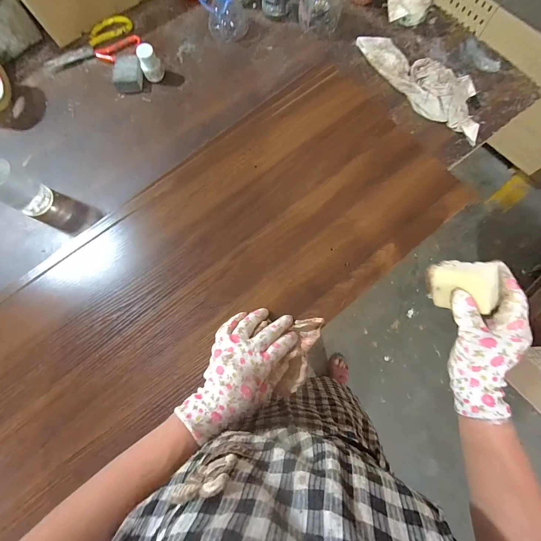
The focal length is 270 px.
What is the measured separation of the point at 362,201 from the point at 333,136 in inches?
4.88

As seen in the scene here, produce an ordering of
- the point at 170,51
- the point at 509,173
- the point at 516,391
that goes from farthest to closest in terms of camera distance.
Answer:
the point at 509,173
the point at 516,391
the point at 170,51

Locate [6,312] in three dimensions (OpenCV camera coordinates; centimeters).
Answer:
(-39.5, 6.2, 40.7)

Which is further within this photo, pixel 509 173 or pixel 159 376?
pixel 509 173

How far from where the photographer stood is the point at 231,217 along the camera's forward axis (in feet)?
1.406

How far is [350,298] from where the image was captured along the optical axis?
400mm

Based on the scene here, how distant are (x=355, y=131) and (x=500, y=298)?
1.077 feet

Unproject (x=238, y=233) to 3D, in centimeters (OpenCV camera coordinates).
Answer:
(-5.0, -5.7, 42.4)

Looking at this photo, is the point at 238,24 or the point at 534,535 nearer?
the point at 534,535

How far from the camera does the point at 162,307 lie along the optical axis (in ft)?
1.329

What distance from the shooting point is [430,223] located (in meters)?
0.423

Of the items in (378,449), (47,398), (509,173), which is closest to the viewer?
(47,398)

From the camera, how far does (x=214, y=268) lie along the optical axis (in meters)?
0.415

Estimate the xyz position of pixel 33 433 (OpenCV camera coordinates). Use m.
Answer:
(-0.317, 0.217, 0.362)

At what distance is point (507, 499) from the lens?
267mm

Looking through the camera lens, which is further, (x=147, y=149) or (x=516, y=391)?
(x=516, y=391)

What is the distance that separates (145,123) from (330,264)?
1.505 ft

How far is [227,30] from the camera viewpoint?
0.577m

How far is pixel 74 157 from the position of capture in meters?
0.516

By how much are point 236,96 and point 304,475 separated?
2.040ft

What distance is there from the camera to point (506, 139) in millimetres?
1172

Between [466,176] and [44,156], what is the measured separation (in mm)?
1626
